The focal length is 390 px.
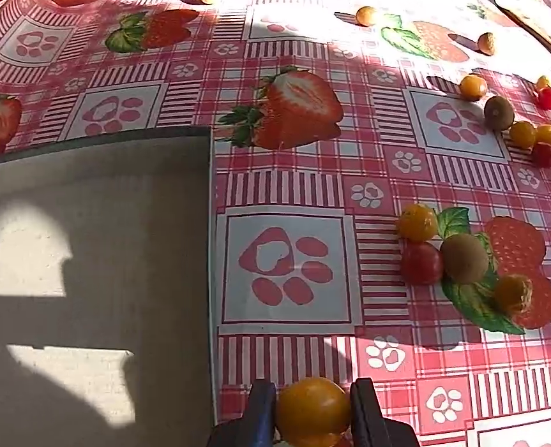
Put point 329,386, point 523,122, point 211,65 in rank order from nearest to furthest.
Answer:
point 329,386, point 523,122, point 211,65

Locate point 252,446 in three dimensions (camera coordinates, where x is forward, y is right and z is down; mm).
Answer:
(79, -6, 50)

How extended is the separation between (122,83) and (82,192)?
112mm

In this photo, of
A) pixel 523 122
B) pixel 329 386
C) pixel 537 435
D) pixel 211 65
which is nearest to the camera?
pixel 329 386

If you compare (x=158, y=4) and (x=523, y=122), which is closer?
(x=523, y=122)

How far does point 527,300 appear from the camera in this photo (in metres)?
0.178

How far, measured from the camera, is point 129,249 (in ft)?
0.673

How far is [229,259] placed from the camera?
207mm

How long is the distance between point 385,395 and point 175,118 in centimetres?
21.8

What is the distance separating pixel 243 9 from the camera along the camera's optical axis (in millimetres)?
348

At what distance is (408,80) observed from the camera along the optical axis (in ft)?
0.962

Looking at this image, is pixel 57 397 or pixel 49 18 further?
pixel 49 18

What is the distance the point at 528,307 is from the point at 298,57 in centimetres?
24.7

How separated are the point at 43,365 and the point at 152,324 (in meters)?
0.066

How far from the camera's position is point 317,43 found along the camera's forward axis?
0.314m

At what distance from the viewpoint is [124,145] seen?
209mm

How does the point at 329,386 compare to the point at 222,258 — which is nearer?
the point at 329,386

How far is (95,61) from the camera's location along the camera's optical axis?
308mm

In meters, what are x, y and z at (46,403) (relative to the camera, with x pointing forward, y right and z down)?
(0.159, -0.119, 0.084)

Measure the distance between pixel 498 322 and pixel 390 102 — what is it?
17.4cm

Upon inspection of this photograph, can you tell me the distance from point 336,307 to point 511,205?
14.5cm

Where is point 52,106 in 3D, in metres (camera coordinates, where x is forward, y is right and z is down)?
(0.279, -0.184, -0.103)

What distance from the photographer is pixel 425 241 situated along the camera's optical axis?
0.649 feet
